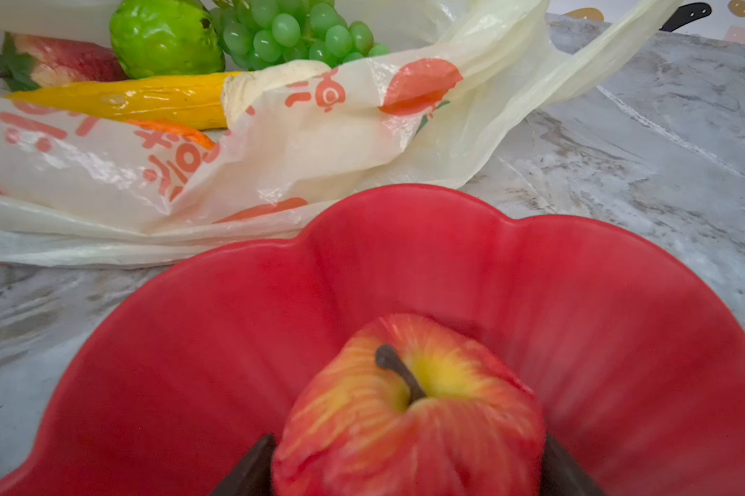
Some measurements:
Question: If this photo were printed on clear film and viewed from the front, would the green fruit near (163, 35) be on the right or left of the strawberry near (37, 61)?
Answer: Right.

Question: Is this statement false or true: the strawberry near (37, 61) is not to the left of the green fruit near (163, 35)?
Answer: False.

Question: If the image is covered over from the bottom upward, is the red apple hidden before the green fruit near (163, 35)?
Answer: Yes.

